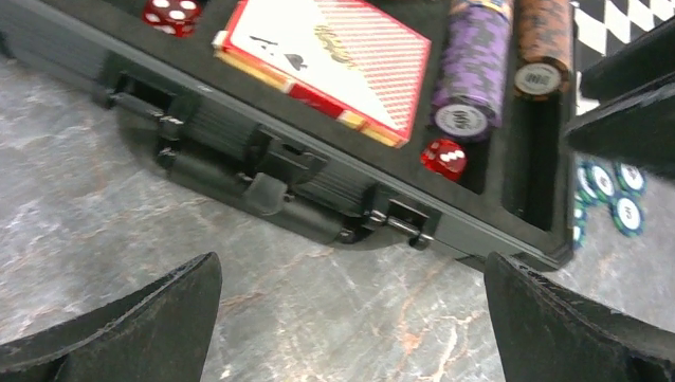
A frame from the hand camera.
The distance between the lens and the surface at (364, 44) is 21.7cm.
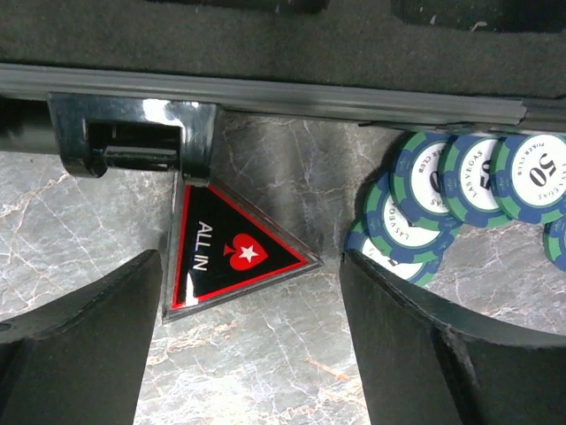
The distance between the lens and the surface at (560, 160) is 14.8cm.
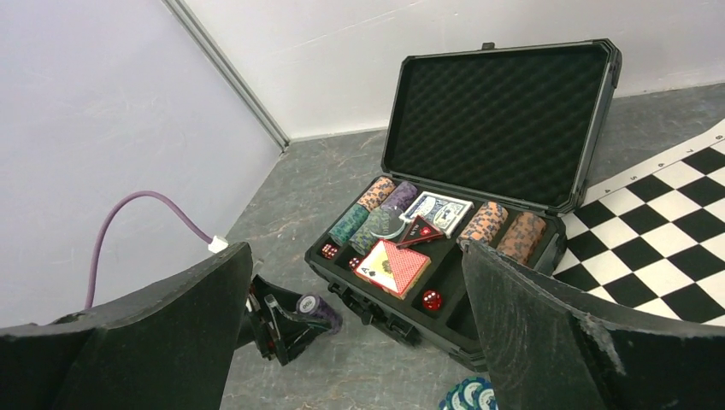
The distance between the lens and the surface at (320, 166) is 89.8cm.
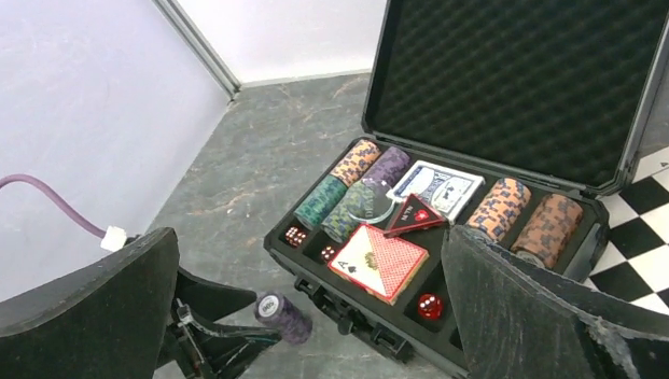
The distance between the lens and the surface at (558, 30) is 48.3cm.
